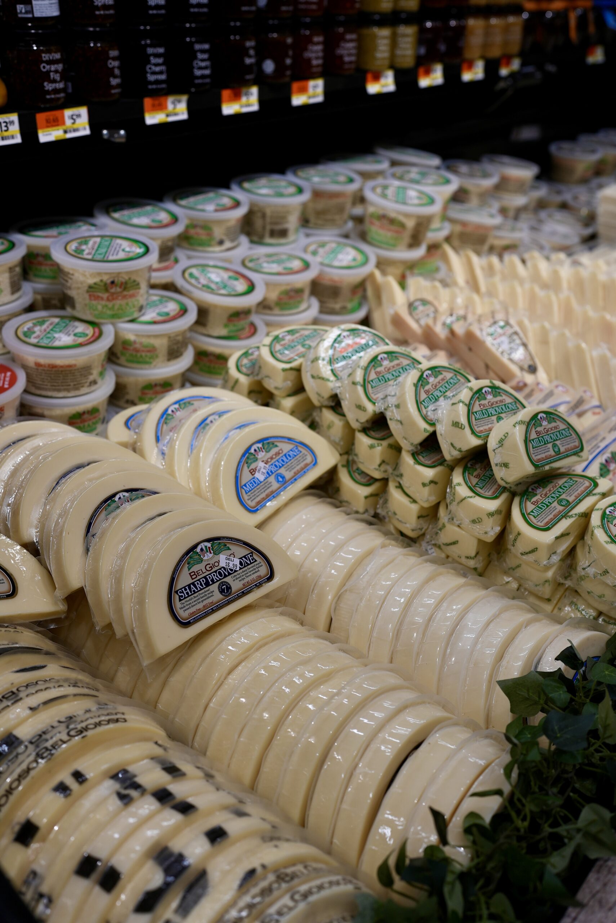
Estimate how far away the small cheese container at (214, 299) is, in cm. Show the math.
Endpoints: (174, 284), (264, 284)
True size ≈ 11.5 cm
Apparent size = 264 - 174 = 90 px
Focal length ≈ 900 px
Depth = focal length × true size / apparent size = 900 × 11.5 / 90 = 115.0 cm
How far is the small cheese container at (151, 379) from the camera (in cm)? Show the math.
Endpoints: (115, 381), (193, 362)
True size ≈ 9.2 cm
Apparent size = √((193 - 115)² + (381 - 362)²) = 80 px
Depth = focal length × true size / apparent size = 900 × 9.2 / 80 = 103.5 cm
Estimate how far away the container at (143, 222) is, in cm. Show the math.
Endpoints: (96, 203), (172, 254)
True size ≈ 11.6 cm
Apparent size = √((172 - 96)² + (254 - 203)²) = 92 px
Depth = focal length × true size / apparent size = 900 × 11.6 / 92 = 113.5 cm
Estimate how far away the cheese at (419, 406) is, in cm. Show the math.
Endpoints: (461, 368), (399, 444)
True size ≈ 9.4 cm
Apparent size = √((461 - 399)² + (444 - 368)²) = 98 px
Depth = focal length × true size / apparent size = 900 × 9.4 / 98 = 86.3 cm
